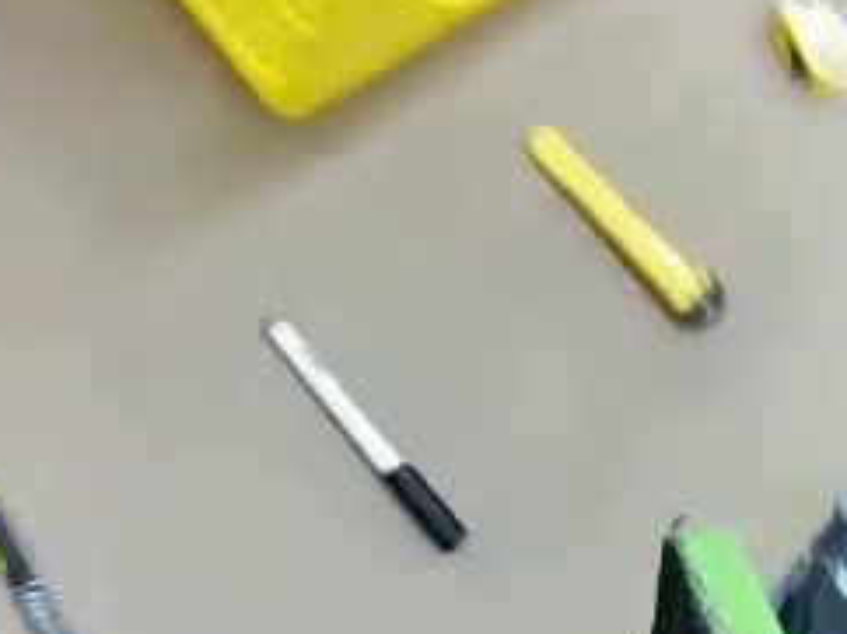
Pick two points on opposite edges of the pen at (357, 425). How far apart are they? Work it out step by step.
Physical size ~ 13.9 cm
Endpoints: (270, 320), (456, 544)
Size in pixels = sqrt((456 - 270)**2 + (544 - 320)**2) = 291 px
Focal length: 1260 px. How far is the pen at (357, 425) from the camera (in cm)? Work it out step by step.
Distance = focal length * physical size / size in pixels = 1260 * 13.9 / 291 = 60.2 cm
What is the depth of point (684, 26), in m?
0.78
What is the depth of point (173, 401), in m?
0.57
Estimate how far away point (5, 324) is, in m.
0.56
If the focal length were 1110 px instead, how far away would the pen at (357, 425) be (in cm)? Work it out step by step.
Distance = focal length * physical size / size in pixels = 1110 * 13.9 / 291 = 53.0 cm
